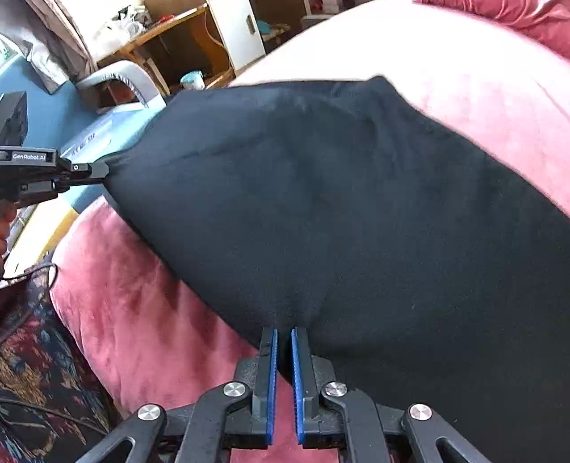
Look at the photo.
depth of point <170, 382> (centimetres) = 16
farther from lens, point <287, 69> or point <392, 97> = point <287, 69>
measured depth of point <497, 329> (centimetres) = 11
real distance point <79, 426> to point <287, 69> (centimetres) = 50
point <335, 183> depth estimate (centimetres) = 18
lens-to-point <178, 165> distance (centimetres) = 23
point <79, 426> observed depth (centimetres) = 14
